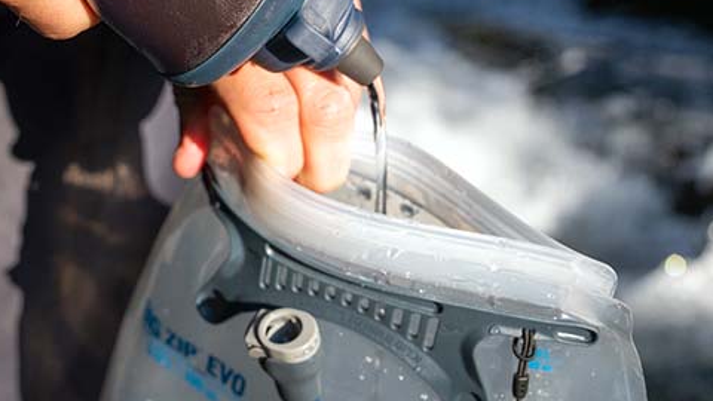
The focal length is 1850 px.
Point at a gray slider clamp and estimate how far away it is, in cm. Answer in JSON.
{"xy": [369, 312], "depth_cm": 75.1}
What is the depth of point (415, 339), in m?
0.74
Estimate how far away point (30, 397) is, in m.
0.95
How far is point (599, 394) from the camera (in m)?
0.73
